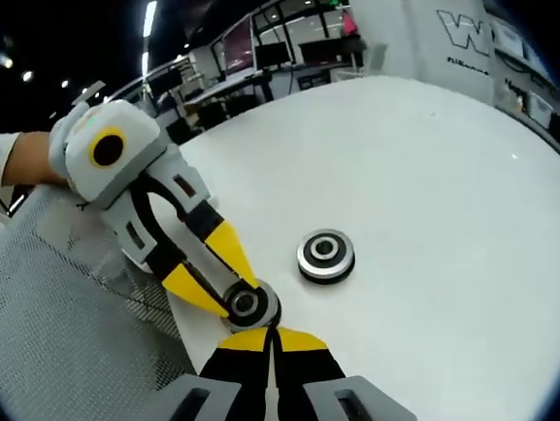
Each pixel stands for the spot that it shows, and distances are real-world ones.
Input: Distance between the point at (x=259, y=293) and the point at (x=236, y=319) please
Output: 2.4 cm
Input: i need the depth for the point at (x=259, y=293)
Output: 12.8 cm
Input: Judging from the image, how far is the point at (x=244, y=163) from the point at (x=231, y=110)?
Output: 253.9 cm
Input: From the camera's point of view, how much farther is the point at (x=244, y=163) than the point at (x=240, y=187)?
Output: 4.8 cm
Input: What distance is there between the point at (x=240, y=187) and the point at (x=194, y=77)?
Output: 417.2 cm
Input: Which is closest to the camera between the point at (x=349, y=316) and the point at (x=194, y=77)?
Output: the point at (x=349, y=316)
Input: Estimate depth: the point at (x=231, y=110).
Output: 244.1 cm
Input: For this image, determine the depth of the point at (x=236, y=319).
Output: 11.8 cm
